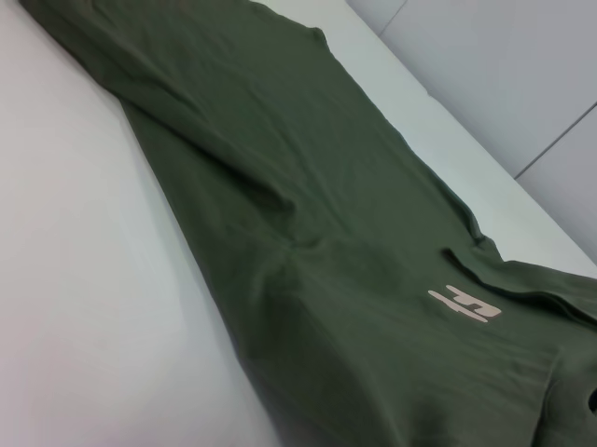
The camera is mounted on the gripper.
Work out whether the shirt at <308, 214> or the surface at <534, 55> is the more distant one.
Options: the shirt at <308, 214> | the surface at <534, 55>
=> the surface at <534, 55>
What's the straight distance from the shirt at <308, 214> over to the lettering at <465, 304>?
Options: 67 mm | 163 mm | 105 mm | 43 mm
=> 163 mm
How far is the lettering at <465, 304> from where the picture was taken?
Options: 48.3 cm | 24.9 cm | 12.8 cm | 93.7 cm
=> 48.3 cm
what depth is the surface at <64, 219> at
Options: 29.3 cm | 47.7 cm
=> 29.3 cm
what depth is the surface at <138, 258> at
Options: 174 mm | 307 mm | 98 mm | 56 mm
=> 307 mm
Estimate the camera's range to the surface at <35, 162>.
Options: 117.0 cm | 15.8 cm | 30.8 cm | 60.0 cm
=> 30.8 cm
